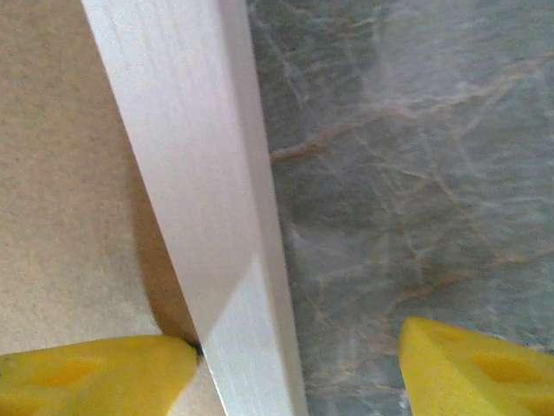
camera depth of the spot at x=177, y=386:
9 centimeters.
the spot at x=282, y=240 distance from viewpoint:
9 centimeters.
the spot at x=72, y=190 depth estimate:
9 centimeters.
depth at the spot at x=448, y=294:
10 centimeters.
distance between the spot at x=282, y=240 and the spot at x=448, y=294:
5 centimeters.
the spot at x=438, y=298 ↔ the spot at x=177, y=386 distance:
8 centimeters.
